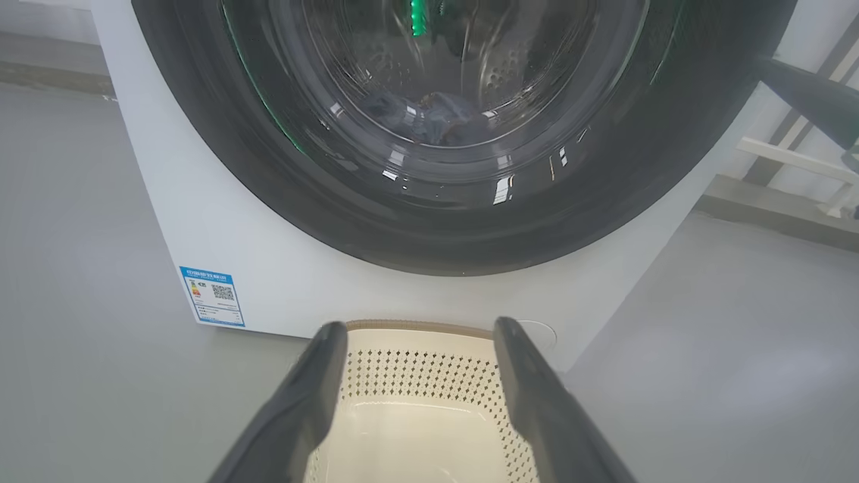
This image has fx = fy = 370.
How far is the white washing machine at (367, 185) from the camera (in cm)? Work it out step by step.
Actual size: about 55.5 cm
Edge pixels: (145, 185), (706, 185)
Size in the image = 706 - 145 = 561 px
Depth = focal length * actual size / size in the image = 370 * 55.5 / 561 = 36.6 cm
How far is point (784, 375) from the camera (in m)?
0.674
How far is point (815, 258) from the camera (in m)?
1.089
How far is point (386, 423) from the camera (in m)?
0.480
